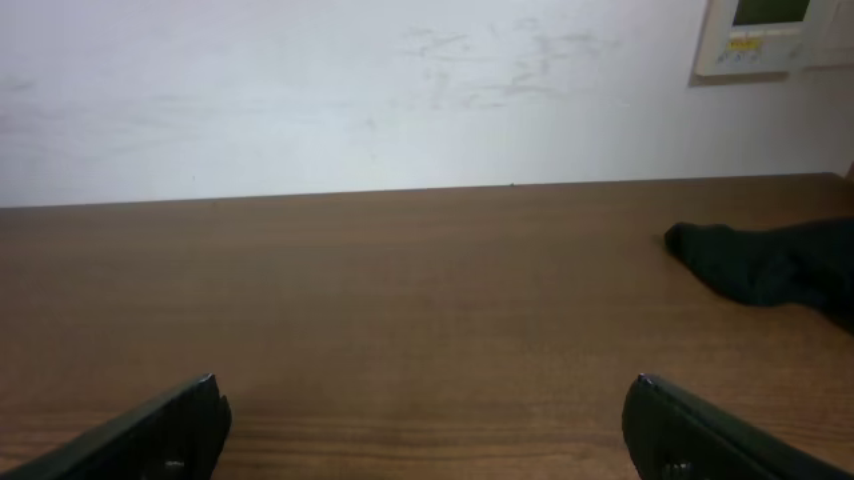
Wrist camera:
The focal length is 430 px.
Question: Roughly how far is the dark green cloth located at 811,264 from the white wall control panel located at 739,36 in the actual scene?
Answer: 0.305 metres

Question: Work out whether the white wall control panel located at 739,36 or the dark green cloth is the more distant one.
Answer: the white wall control panel

